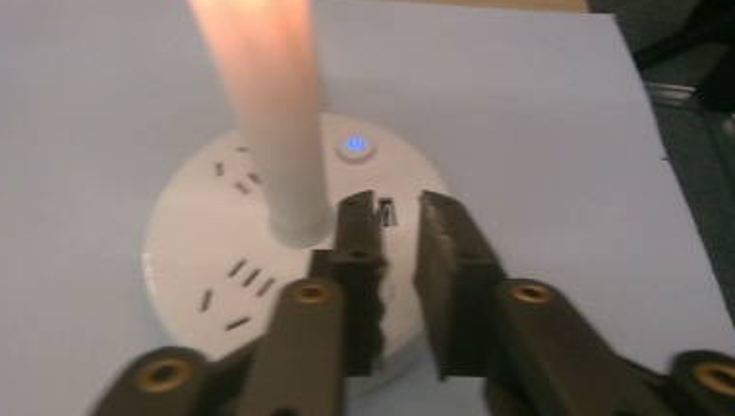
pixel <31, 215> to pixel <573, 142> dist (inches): 11
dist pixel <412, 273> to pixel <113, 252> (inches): 5
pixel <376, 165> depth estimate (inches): 7
